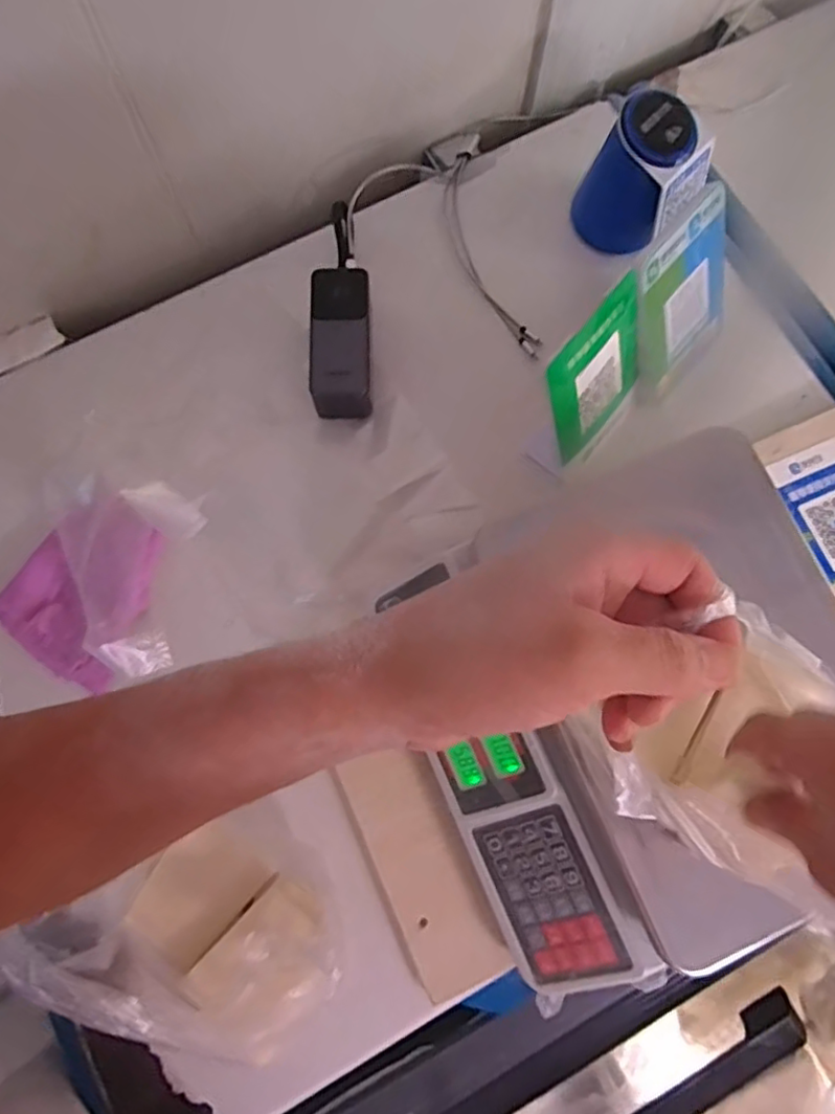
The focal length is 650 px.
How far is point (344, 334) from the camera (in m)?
0.584
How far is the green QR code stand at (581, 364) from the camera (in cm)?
54.0
